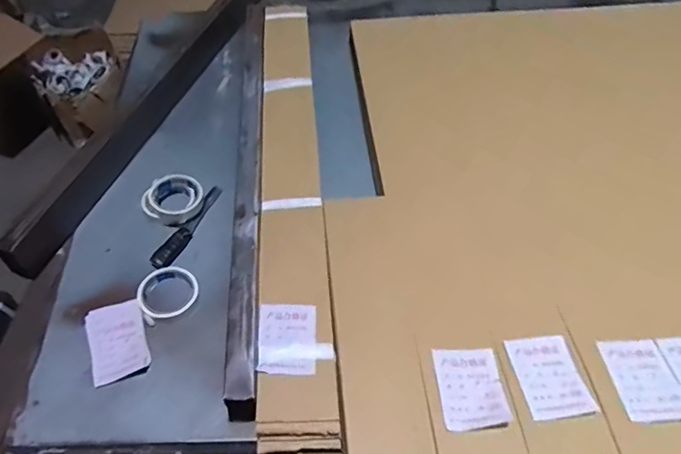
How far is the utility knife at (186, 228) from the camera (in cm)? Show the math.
Edge pixels: (221, 190), (153, 267)
Physical size across the view ≈ 18.5 cm
Size in the image = sqrt((221 - 153)^2 + (267 - 190)^2) = 103 px
Focal length ≈ 490 px
Distance = focal length * physical size / size in the image = 490 * 18.5 / 103 = 88.0 cm
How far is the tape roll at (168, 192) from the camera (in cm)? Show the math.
Edge pixels: (141, 199), (202, 199)
Physical size across the view ≈ 11.4 cm
Size in the image = 202 - 141 = 61 px
Distance = focal length * physical size / size in the image = 490 * 11.4 / 61 = 91.6 cm
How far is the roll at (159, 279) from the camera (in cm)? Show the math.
Edge pixels: (136, 294), (199, 294)
Physical size across the view ≈ 10.1 cm
Size in the image = 199 - 136 = 63 px
Distance = focal length * physical size / size in the image = 490 * 10.1 / 63 = 78.6 cm
